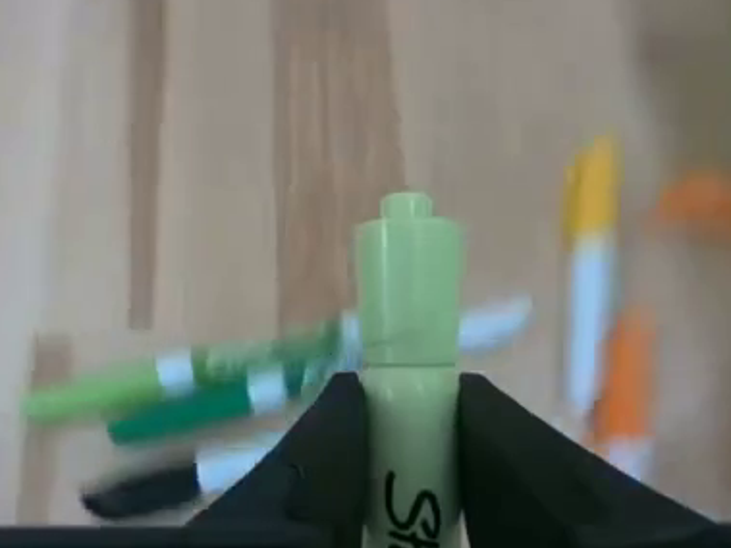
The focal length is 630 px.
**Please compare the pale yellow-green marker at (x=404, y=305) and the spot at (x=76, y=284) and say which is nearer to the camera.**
the pale yellow-green marker at (x=404, y=305)

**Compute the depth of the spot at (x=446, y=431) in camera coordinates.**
9.2 cm

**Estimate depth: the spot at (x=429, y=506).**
8.9 cm

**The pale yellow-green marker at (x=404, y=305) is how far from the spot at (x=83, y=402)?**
14.7 cm

